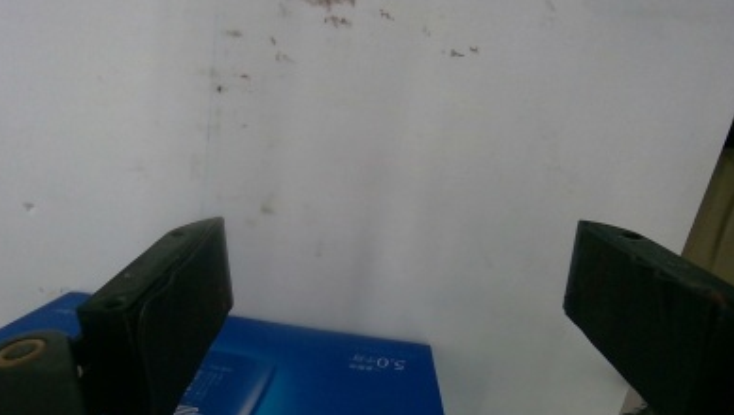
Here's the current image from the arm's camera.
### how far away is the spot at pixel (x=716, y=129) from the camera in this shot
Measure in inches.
9 inches

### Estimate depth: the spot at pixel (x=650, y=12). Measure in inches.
9 inches

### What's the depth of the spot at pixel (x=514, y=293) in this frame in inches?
10 inches

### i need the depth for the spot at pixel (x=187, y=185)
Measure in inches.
10 inches

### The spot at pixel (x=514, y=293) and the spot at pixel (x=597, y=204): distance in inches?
3 inches

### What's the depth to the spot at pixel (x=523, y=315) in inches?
10 inches

